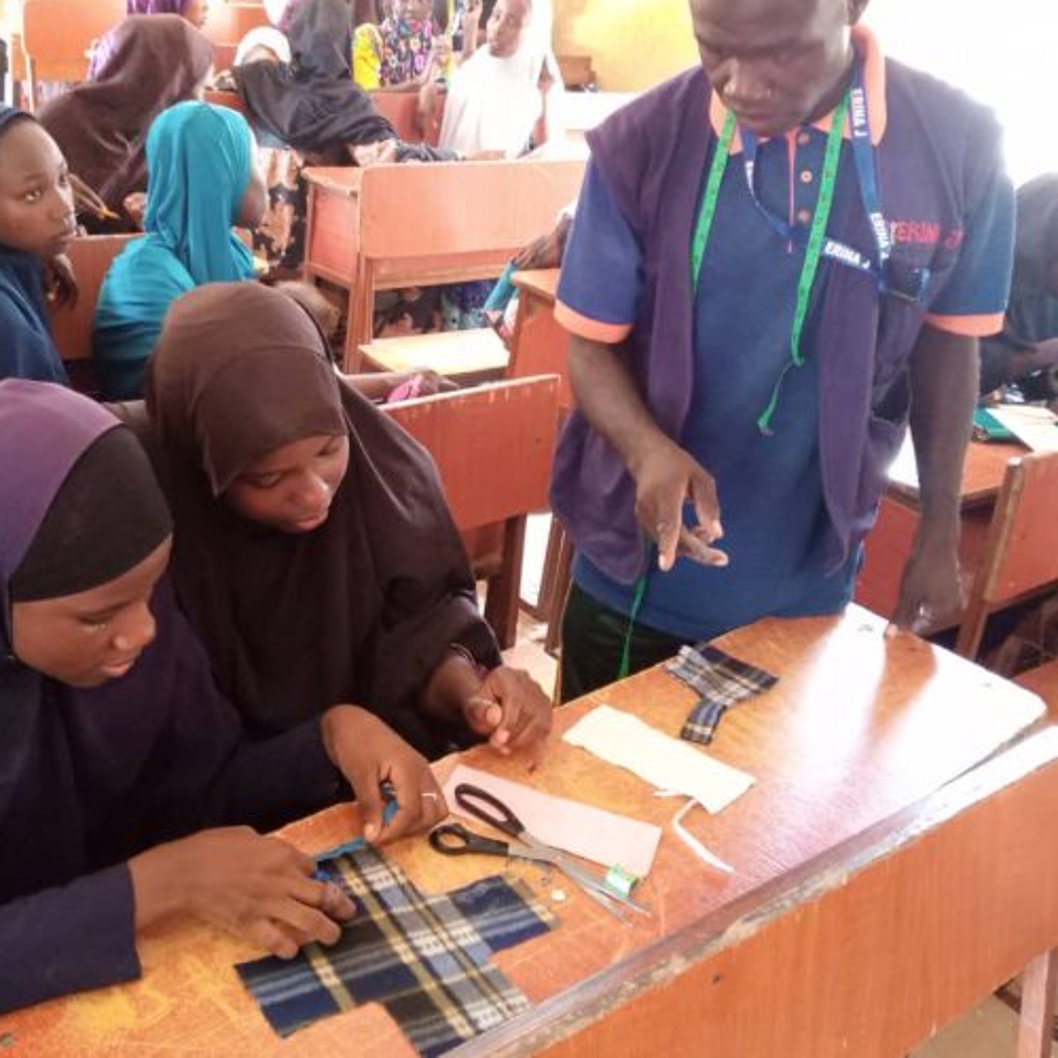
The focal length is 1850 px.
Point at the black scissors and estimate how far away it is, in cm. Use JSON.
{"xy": [523, 849], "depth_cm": 151.5}
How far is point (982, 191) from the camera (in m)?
1.614
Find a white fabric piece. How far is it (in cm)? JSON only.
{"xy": [659, 758], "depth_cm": 163.0}
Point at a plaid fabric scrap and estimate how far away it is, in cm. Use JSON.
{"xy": [716, 686], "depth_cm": 172.5}
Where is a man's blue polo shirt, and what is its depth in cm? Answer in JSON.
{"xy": [750, 377], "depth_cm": 166.4}
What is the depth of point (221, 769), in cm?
169.1
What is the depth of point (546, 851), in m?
1.513
